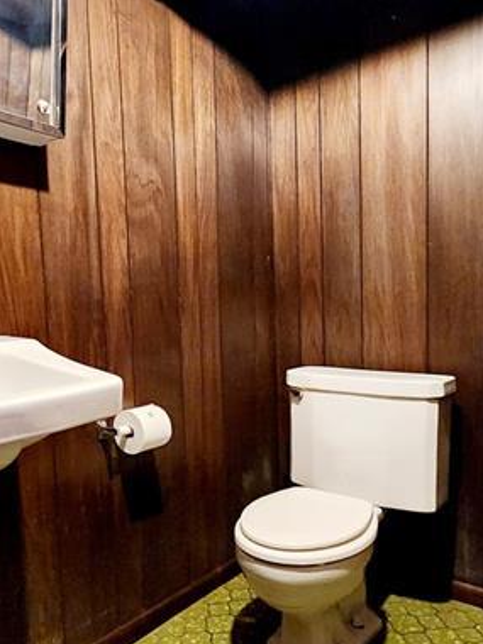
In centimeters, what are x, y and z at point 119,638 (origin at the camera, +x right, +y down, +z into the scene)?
(-36, 92, 147)

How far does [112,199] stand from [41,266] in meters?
0.30

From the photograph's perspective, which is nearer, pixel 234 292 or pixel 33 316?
pixel 33 316

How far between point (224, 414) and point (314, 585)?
0.72 metres

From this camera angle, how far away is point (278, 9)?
6.50ft

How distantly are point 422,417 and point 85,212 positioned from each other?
1102 millimetres

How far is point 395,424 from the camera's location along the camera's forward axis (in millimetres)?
1560

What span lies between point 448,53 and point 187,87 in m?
0.80

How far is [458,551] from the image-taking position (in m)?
1.73

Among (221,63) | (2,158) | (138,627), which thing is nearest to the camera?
(2,158)

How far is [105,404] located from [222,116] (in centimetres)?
125

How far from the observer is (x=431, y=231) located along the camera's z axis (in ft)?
5.68

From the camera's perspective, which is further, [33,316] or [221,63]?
[221,63]

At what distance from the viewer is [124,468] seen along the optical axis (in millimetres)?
1515

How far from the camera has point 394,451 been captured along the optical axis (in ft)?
5.11

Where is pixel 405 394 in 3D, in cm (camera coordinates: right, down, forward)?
(47, 21, 155)

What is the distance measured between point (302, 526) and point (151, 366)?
0.63m

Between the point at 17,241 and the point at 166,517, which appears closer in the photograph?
the point at 17,241

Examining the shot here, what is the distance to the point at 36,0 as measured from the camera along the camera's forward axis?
1.25m

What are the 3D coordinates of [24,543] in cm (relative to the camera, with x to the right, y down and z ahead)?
(-54, 55, 126)

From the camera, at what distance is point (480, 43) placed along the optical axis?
1.63m

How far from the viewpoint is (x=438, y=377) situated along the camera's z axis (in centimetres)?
158

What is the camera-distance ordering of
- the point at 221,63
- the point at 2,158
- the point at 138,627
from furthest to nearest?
1. the point at 221,63
2. the point at 138,627
3. the point at 2,158
